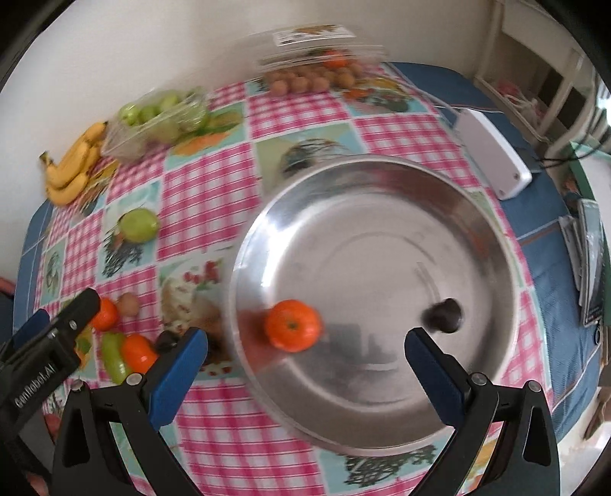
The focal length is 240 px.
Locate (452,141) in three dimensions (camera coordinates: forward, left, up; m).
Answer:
(0.225, -0.188, 0.153)

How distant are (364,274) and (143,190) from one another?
0.959 ft

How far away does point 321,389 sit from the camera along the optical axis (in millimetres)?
161

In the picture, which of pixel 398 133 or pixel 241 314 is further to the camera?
pixel 398 133

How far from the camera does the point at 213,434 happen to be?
0.153 metres

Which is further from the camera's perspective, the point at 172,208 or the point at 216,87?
the point at 216,87

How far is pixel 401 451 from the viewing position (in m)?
0.110

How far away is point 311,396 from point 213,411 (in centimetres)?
8.9

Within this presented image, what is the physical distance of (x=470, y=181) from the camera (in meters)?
0.207

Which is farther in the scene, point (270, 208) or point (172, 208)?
point (172, 208)

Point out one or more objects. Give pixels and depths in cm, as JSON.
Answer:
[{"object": "dark fruit", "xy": [443, 315], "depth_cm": 15.1}]

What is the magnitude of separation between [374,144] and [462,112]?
0.449 feet

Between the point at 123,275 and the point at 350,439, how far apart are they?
28.1 centimetres

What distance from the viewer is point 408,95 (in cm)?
26.1

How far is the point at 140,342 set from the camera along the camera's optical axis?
0.530 ft

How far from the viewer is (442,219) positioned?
0.613ft

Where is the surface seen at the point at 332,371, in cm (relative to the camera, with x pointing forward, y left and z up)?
(16.6, -2.1, -8.5)

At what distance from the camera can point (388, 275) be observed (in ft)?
0.610
